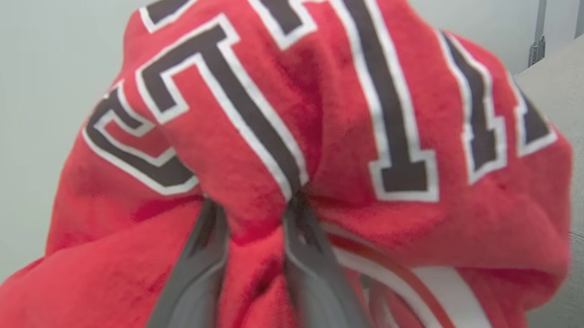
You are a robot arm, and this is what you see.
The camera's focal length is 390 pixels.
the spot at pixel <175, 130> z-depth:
8 cm
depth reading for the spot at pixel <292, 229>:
8 cm
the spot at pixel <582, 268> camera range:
38 cm
